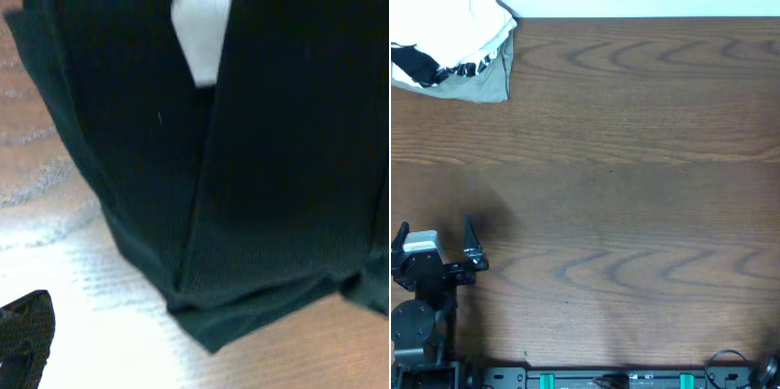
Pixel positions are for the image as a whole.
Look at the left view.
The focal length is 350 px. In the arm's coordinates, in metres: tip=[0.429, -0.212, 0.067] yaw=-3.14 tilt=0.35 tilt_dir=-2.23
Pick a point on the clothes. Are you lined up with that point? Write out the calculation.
Clothes: pixel (294, 162)
Where the gripper would land: (208, 282)
Gap right in the picture ≈ 0.029 m
Gap up in the picture ≈ 0.041 m
Picture right, in the arm's axes = (cos(yaw), sin(yaw)) = (cos(-3.14), sin(-3.14)) = (-1.000, -0.002)
Picture up, in the arm's axes = (-sin(yaw), cos(yaw)) = (0.002, -1.000)
Move = gap right × picture right + gap up × picture up = 0.029 × (-1.000, -0.002) + 0.041 × (0.002, -1.000) = (-0.029, -0.041) m
Goal = tip + move = (0.429, -0.212) + (-0.029, -0.041) = (0.400, -0.253) m
Distance to move = √((-0.029)² + (-0.041)²) = 0.050 m
Lined up (within 0.02 m)? 0.050 ≥ 0.02, so no
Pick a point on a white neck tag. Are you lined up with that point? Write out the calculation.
White neck tag: pixel (200, 38)
Where the gripper would land: (208, 282)
Gap right in the picture ≈ -0.003 m
Gap up in the picture ≈ 0.079 m
Picture right, in the arm's axes = (cos(yaw), sin(yaw)) = (cos(-3.14), sin(-3.14)) = (-1.000, -0.002)
Picture up, in the arm's axes = (-sin(yaw), cos(yaw)) = (0.002, -1.000)
Move = gap right × picture right + gap up × picture up = -0.003 × (-1.000, -0.002) + 0.079 × (0.002, -1.000) = (0.003, -0.079) m
Goal = tip + move = (0.429, -0.212) + (0.003, -0.079) = (0.432, -0.291) m
Distance to move = √(0.003² + (-0.079)²) = 0.079 m
Lined up (within 0.02 m)? 0.079 ≥ 0.02, so no
